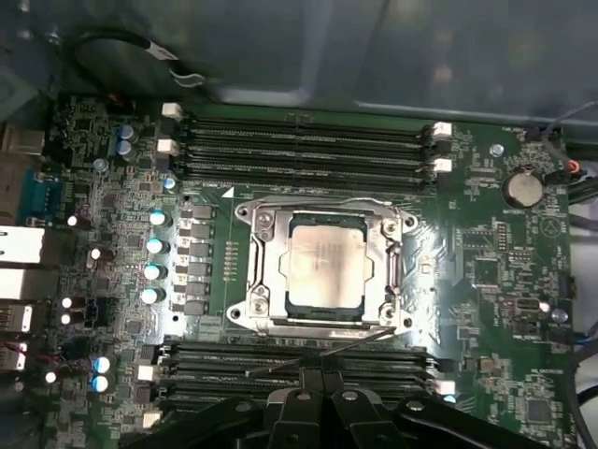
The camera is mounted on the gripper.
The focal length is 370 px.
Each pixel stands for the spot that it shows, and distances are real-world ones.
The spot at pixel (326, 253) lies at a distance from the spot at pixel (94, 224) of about 13.1 centimetres.
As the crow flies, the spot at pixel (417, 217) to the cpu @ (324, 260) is 6.2 centimetres.
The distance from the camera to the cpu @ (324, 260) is 20.2 centimetres.
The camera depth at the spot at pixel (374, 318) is 20.2 centimetres.
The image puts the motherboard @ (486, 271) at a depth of 21.4 centimetres.
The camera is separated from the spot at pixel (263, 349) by 20.0 centimetres.
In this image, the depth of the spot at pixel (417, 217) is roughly 21.6 centimetres.
